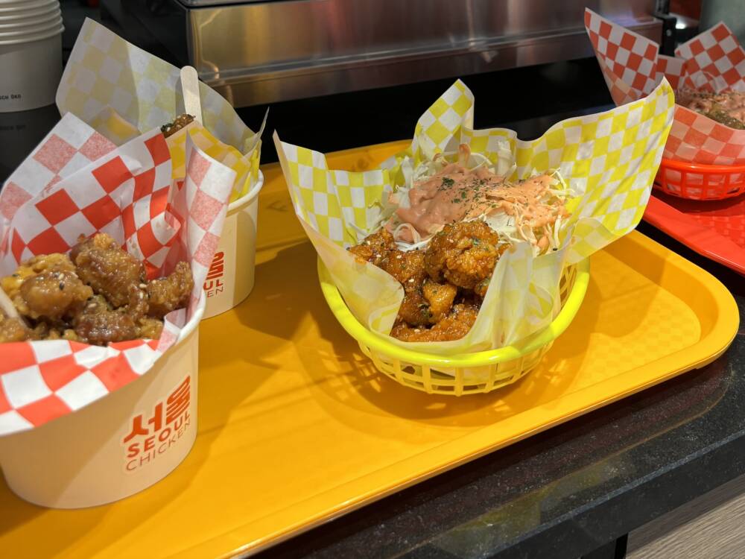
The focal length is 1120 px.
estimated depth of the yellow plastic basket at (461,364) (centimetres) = 75.2
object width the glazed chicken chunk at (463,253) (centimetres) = 5.6
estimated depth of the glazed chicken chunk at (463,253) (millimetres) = 802
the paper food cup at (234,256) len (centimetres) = 11.8
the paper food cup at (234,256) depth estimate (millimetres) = 877
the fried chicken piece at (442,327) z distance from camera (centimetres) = 80.3
